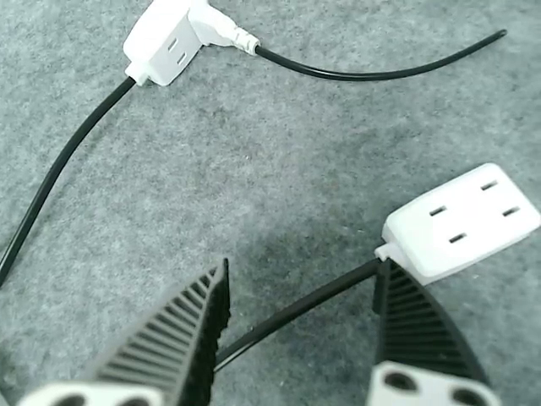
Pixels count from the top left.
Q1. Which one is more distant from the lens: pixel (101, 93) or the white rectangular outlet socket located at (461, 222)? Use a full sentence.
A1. Of pixel (101, 93) and the white rectangular outlet socket located at (461, 222), the one farther from the camera is pixel (101, 93).

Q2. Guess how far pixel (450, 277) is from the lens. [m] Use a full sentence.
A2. From the lens, pixel (450, 277) is about 0.140 metres away.

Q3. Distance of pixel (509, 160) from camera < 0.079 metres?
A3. No

